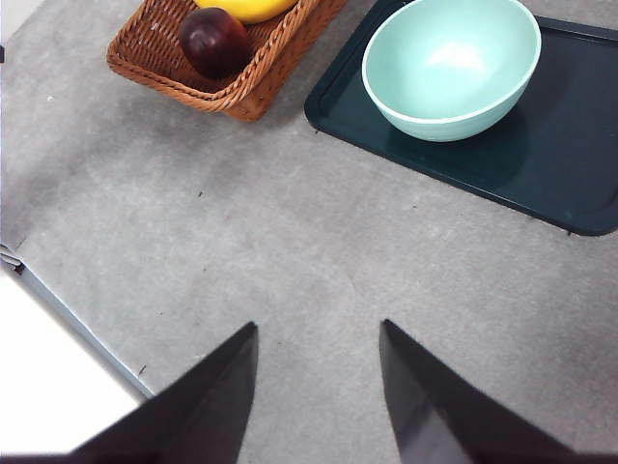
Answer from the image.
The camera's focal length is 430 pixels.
(1) Say how far the tool tip is from the plum near x=214, y=42.
Solution: 36.1 cm
(2) Which gripper-frame move puts the fingers right at the basket near x=163, y=60?
Solution: 16.3 cm to the left, 7.2 cm up and 39.8 cm forward
